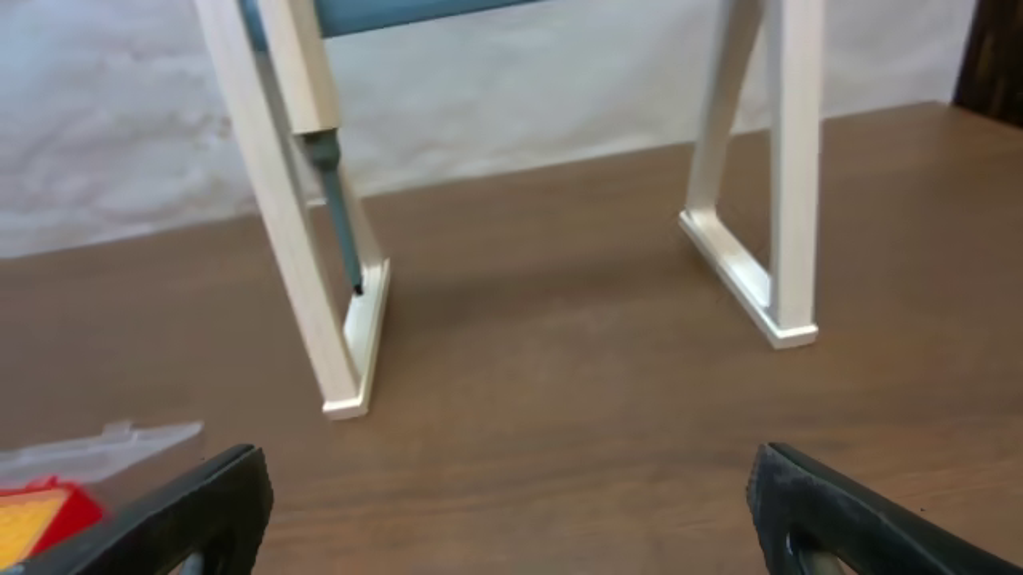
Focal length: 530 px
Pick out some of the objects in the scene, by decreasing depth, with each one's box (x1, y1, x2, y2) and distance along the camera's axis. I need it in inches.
1. clear plastic lid: [0, 422, 203, 508], 12.8 in
2. white wooden stand: [195, 0, 390, 418], 12.5 in
3. white wooden stand: [679, 0, 823, 348], 12.4 in
4. red and yellow box: [0, 478, 104, 570], 9.0 in

